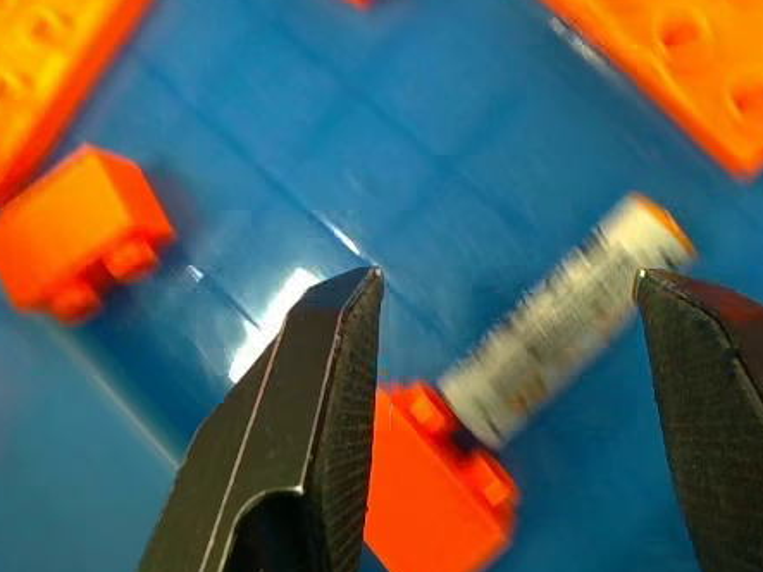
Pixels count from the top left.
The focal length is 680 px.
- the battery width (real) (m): 0.016
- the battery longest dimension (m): 0.053
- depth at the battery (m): 0.121
